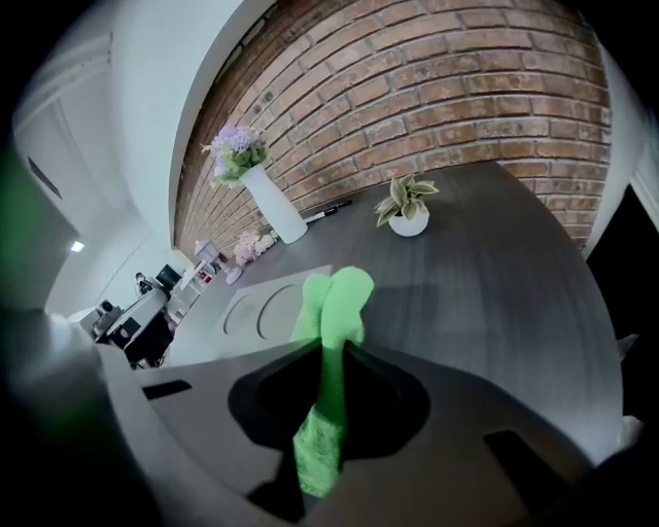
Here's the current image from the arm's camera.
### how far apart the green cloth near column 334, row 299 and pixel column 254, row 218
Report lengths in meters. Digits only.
0.94

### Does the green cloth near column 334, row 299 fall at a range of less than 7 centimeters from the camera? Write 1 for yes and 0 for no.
0

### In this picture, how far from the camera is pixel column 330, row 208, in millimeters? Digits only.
486

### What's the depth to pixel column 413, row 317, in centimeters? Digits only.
15

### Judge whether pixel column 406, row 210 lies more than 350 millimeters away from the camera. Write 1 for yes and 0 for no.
0

